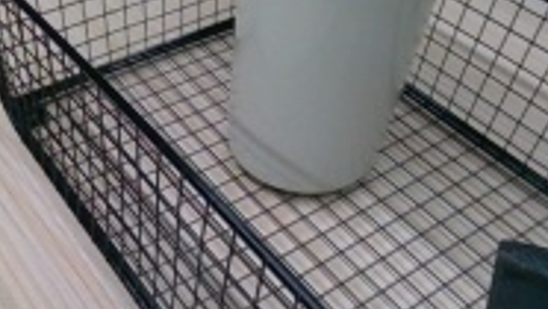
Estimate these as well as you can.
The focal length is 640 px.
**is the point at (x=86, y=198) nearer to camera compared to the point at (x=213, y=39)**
Yep

